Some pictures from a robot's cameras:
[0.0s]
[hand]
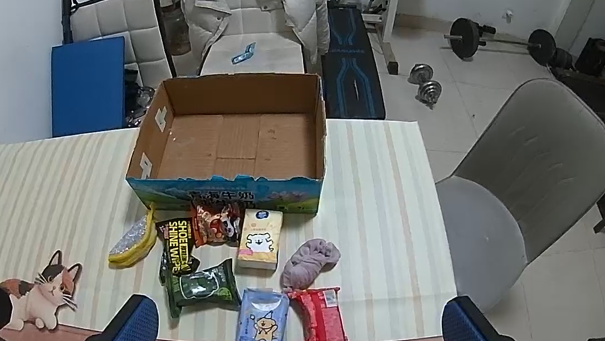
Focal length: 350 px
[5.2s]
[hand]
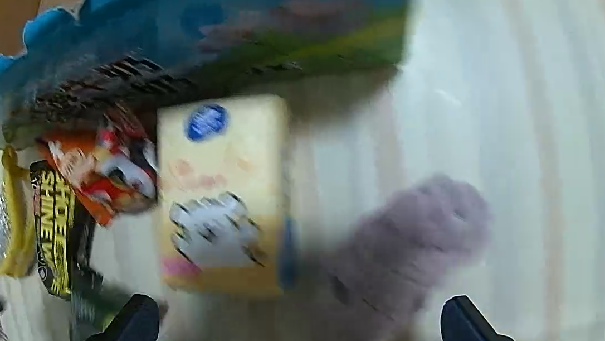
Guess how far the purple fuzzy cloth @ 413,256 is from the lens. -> 16.0 centimeters, roughly.
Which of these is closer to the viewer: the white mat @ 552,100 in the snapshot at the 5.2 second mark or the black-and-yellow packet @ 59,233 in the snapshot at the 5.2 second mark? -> The white mat, it seems.
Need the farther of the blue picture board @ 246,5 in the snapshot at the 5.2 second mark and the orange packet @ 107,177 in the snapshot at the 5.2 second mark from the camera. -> My answer is the orange packet.
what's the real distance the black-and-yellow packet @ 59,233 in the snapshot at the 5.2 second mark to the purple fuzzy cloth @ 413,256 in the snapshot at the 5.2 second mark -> It's about 22.0 centimeters.
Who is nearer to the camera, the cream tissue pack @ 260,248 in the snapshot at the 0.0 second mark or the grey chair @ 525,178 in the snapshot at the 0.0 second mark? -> That would be the cream tissue pack.
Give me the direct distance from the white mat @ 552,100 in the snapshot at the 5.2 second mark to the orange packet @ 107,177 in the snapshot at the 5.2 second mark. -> About 24.6 centimeters apart.
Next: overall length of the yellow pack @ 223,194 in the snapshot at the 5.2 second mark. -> Estimated 8.7 centimeters.
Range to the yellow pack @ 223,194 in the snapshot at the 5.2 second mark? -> Roughly 14.7 centimeters from the viewpoint.
